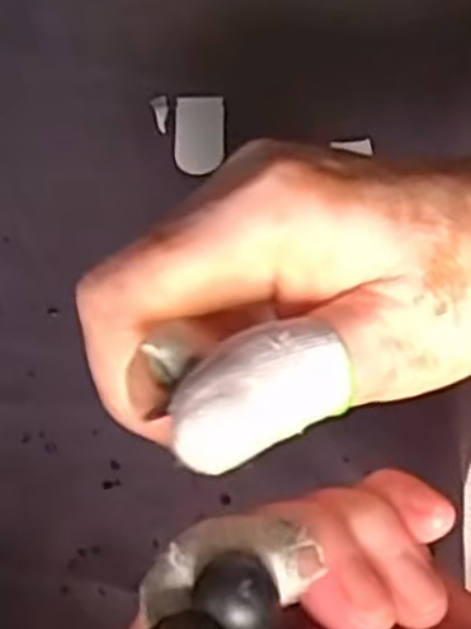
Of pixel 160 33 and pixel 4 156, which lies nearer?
pixel 4 156

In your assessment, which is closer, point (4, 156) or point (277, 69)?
point (4, 156)

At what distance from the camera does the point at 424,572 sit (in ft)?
0.639

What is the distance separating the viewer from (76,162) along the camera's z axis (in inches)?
17.87

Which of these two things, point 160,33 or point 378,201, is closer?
point 378,201

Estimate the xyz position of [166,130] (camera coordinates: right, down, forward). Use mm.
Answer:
(-33, -89, 466)

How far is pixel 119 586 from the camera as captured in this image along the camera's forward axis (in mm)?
341

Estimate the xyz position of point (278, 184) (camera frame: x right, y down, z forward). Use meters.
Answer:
(0.009, -0.027, 0.197)

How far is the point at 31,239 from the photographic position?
0.426 meters

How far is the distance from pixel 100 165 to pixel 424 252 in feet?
0.912

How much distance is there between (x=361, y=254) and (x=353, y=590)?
6.6 centimetres

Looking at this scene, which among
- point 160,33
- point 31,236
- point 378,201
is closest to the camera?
point 378,201

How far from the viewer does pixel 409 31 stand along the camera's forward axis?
20.70 inches

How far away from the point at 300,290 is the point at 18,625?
0.194 meters

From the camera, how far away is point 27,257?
0.422 metres

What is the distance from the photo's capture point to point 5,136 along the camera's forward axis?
45.9cm

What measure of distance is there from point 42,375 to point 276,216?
0.723ft

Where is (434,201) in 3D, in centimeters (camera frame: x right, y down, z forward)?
(4.3, -2.4, 20.7)

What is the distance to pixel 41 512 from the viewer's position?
0.359 meters

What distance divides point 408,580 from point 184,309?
0.070 metres

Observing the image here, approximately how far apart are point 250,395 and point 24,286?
0.847 feet

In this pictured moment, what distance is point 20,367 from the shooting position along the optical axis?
15.48 inches

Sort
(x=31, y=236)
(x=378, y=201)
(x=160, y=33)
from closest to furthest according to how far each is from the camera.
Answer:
(x=378, y=201), (x=31, y=236), (x=160, y=33)
